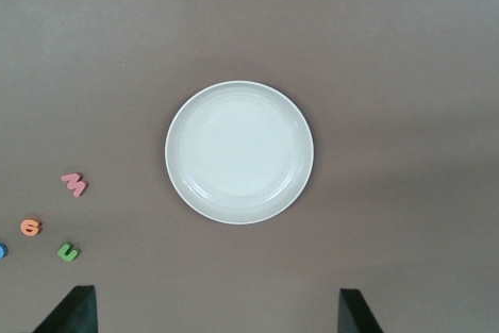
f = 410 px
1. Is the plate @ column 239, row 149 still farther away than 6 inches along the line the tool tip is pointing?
yep
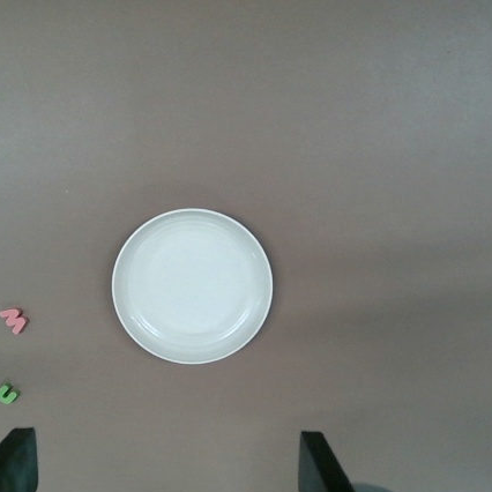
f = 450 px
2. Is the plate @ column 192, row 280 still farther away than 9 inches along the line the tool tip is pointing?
yep
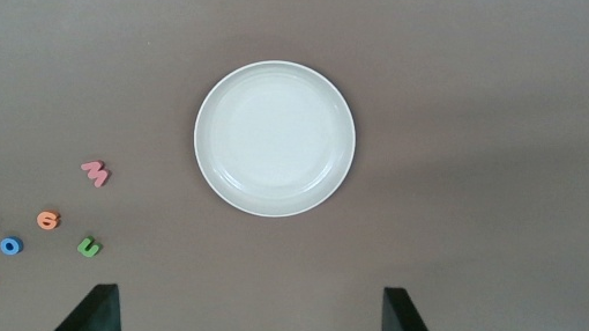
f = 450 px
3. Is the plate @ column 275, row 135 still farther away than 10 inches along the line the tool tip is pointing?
yep
